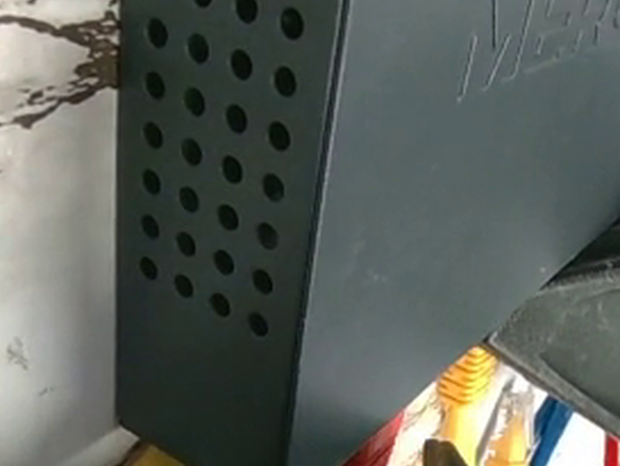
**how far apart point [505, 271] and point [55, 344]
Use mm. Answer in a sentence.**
In the real scene, point [505, 271] and point [55, 344] are separated by 70mm, point to point.

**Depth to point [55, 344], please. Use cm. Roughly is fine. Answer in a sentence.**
From the lens, point [55, 344] is about 10cm away.

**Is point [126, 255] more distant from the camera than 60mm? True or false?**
true

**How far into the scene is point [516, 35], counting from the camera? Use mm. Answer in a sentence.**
The depth of point [516, 35] is 105mm.

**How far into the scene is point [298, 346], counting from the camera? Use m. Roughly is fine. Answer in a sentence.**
The estimated depth of point [298, 346] from the camera is 0.09m.

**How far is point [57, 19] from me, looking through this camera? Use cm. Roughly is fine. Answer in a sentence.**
Point [57, 19] lies at roughly 8cm from the camera.

